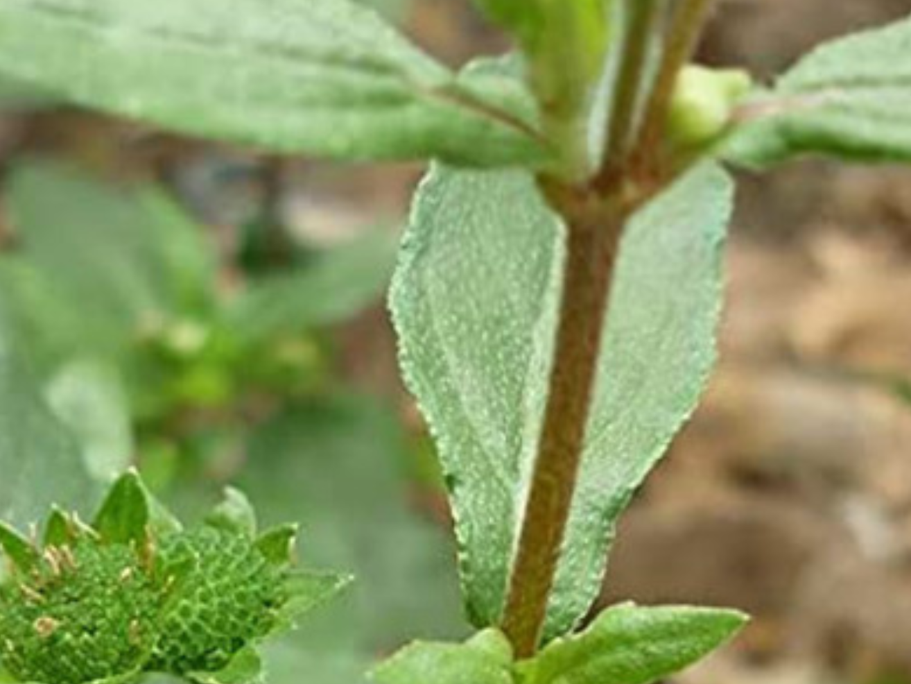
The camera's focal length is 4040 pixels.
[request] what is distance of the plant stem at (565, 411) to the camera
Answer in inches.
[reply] 6.0
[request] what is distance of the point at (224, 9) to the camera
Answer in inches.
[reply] 5.7
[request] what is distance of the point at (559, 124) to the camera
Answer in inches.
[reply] 5.7
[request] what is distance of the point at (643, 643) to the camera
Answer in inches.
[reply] 6.2
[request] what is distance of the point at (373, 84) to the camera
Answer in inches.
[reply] 5.7
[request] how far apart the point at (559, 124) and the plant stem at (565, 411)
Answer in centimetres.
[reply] 1.2
